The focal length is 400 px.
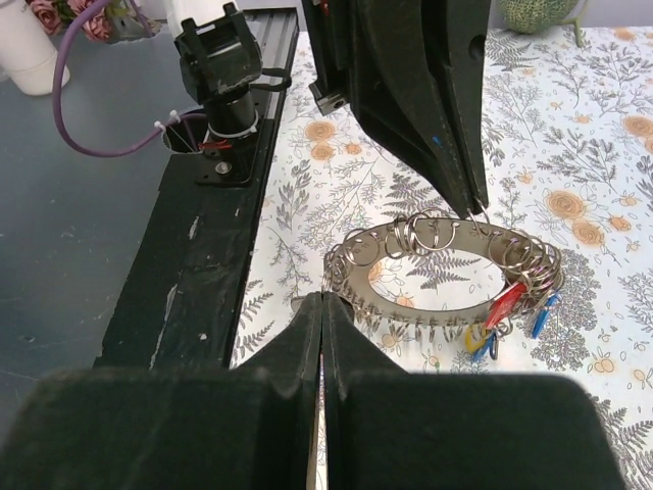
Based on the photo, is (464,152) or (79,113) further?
(79,113)

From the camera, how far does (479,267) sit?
39.7cm

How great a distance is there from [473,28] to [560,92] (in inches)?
19.35

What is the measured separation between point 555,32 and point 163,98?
621 mm

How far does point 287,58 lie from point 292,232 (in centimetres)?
34.0

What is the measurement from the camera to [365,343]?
95mm

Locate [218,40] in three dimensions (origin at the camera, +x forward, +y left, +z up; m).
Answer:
(0.402, 0.109, 0.211)

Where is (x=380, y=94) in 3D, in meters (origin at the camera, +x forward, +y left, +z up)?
(0.192, -0.026, 0.075)

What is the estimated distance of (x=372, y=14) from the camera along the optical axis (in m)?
0.135

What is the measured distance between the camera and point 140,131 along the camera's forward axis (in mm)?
550

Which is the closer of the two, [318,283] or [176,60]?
[318,283]

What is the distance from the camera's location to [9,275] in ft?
1.395

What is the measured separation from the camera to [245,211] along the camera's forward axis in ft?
1.501

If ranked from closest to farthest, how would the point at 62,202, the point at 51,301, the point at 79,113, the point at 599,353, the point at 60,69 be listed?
the point at 599,353, the point at 60,69, the point at 51,301, the point at 62,202, the point at 79,113

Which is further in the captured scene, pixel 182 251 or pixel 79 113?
pixel 79 113

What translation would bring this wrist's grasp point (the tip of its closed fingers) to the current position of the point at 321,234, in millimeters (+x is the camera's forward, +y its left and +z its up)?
(281, 4, 35)

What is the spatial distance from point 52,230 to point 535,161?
0.570 metres

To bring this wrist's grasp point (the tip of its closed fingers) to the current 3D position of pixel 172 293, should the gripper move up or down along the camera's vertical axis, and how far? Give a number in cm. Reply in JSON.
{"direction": "down", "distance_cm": 2.5}

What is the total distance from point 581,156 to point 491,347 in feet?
0.947

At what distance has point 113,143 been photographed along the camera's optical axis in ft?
1.767

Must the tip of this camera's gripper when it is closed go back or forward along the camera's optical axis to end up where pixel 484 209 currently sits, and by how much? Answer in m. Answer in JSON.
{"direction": "forward", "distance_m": 0.052}

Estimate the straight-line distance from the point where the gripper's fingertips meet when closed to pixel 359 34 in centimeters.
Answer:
10.2

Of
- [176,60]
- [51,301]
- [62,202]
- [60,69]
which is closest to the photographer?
[60,69]

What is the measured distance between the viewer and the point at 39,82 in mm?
597

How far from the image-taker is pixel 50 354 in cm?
37.0

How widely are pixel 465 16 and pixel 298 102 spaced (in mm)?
440

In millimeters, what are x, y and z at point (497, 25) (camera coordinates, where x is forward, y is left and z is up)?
(650, -280, 368)
